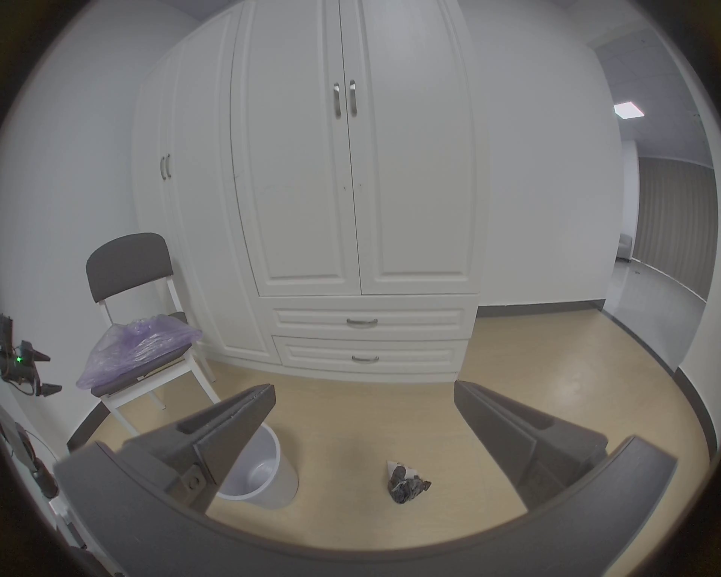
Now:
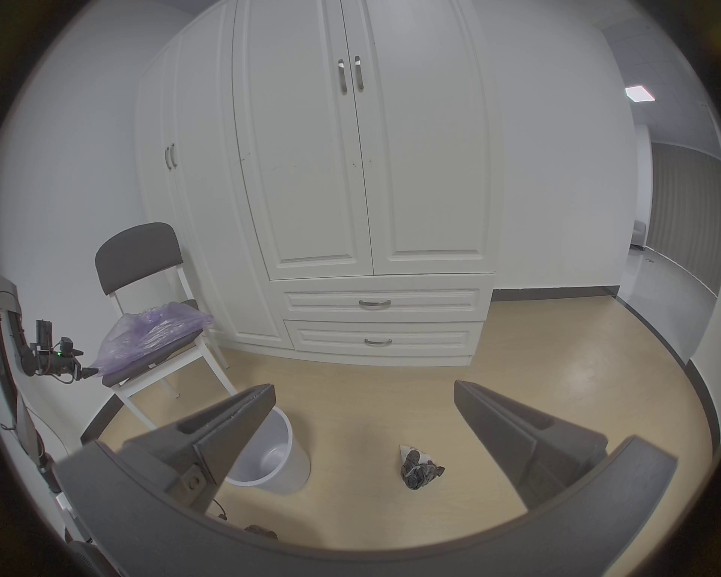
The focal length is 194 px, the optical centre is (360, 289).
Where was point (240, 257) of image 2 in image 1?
[230, 272]
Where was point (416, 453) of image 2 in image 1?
[402, 469]
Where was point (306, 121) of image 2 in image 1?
[300, 142]
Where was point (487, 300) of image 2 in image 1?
[472, 318]
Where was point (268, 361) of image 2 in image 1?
[256, 375]
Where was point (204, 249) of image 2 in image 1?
[195, 262]
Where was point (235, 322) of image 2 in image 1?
[223, 336]
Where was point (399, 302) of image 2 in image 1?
[385, 321]
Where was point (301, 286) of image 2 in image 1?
[290, 303]
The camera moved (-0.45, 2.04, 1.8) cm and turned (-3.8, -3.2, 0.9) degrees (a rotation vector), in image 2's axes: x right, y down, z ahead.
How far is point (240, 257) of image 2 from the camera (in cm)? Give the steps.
Same point in image 1: (230, 272)
Lens distortion: too large to triangulate
Estimated depth ≈ 68.6 cm
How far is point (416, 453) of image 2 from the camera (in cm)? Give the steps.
Same point in image 1: (402, 469)
Lens distortion: too large to triangulate
Estimated depth ≈ 38.4 cm
